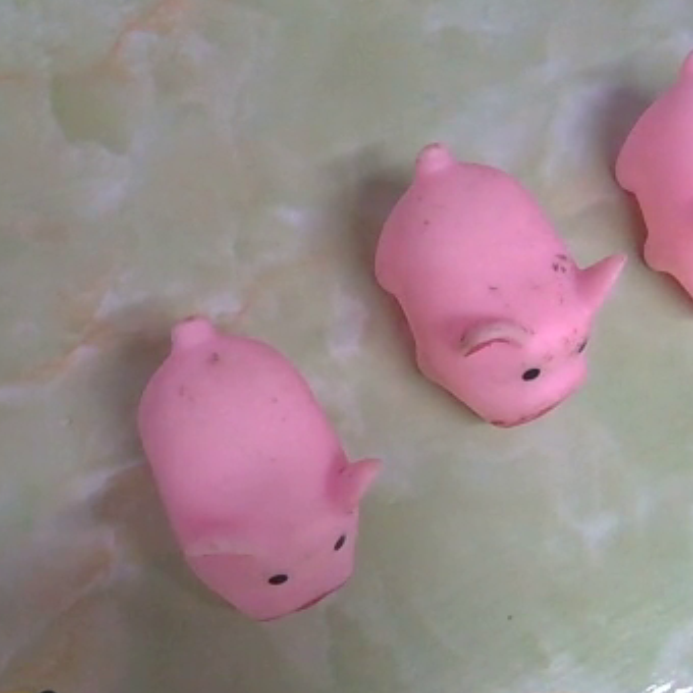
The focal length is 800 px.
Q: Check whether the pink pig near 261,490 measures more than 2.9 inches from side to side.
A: no
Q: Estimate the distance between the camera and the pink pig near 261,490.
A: I'd estimate 4.7 inches.
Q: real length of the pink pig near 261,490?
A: I make the pink pig near 261,490 about 1.8 inches.
